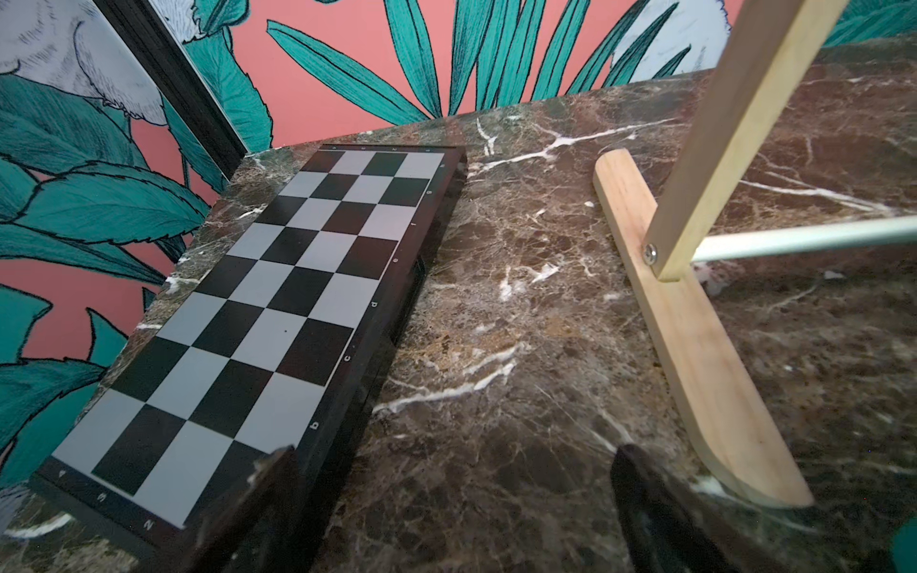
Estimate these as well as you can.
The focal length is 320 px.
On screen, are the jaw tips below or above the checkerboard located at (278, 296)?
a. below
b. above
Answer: a. below
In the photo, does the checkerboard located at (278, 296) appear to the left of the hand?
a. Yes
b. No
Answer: a. Yes
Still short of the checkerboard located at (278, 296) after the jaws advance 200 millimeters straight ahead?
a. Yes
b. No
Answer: b. No
